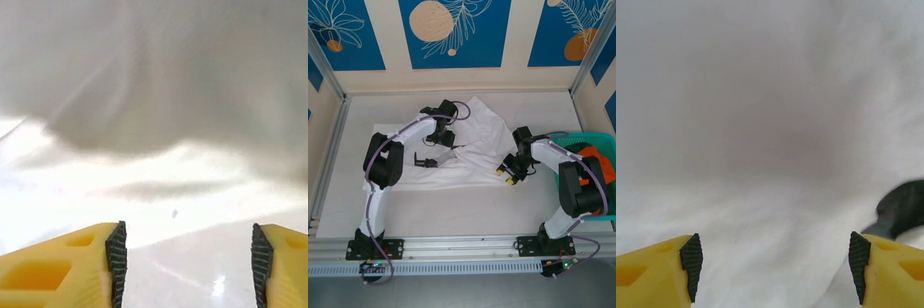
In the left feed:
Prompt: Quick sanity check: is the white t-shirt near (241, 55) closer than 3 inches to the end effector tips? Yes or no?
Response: Yes

